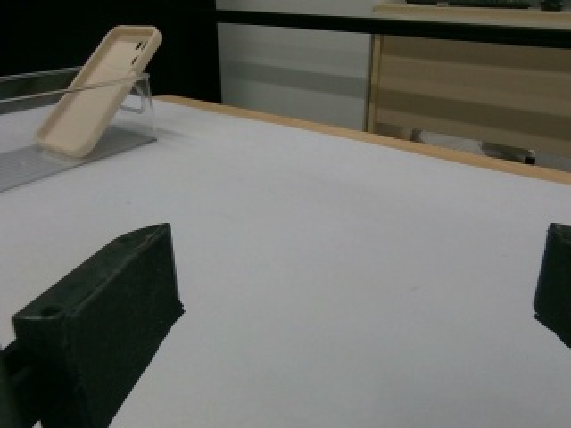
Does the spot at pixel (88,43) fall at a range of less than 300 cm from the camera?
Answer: yep
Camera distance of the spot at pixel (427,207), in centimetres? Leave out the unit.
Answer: 31.5
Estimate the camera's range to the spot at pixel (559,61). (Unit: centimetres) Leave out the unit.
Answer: 111.2
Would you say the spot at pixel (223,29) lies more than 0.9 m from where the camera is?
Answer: yep
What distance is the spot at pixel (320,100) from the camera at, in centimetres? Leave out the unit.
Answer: 161.6
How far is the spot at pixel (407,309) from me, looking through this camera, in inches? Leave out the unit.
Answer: 8.4
